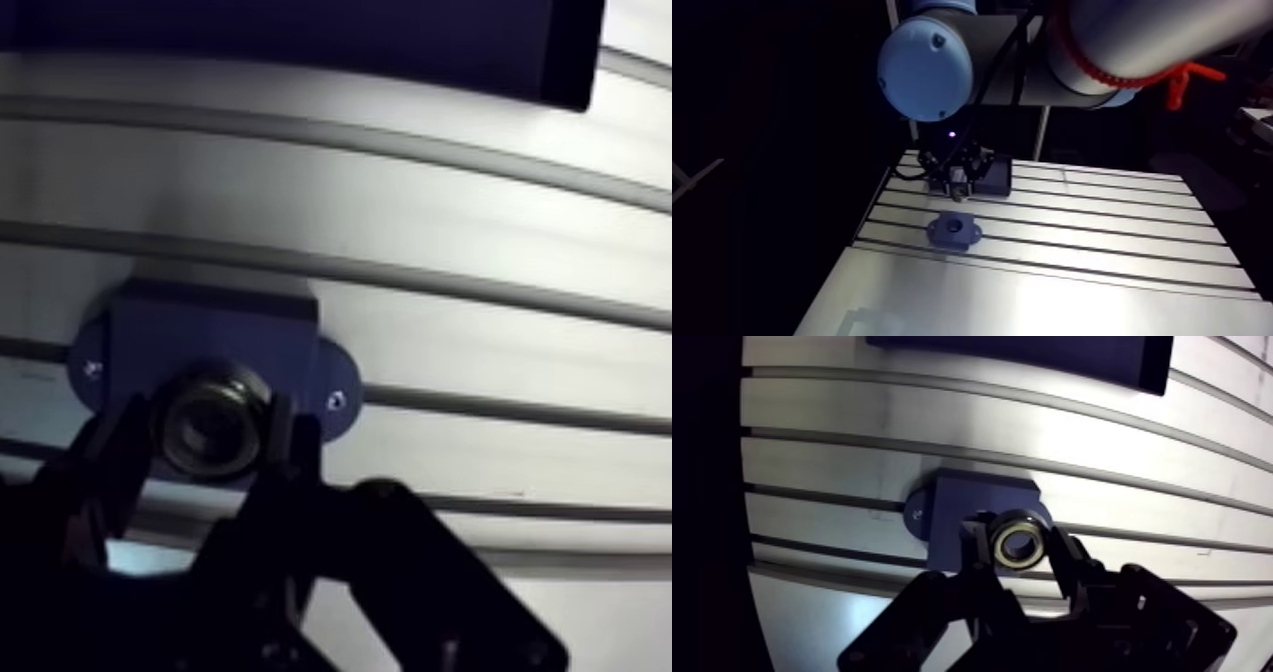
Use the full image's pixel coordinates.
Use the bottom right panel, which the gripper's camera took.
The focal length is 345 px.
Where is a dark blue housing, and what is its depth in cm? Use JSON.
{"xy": [972, 501], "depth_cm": 24.4}
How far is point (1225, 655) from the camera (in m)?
0.09
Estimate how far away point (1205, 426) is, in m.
0.25
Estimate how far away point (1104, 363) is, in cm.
22.2
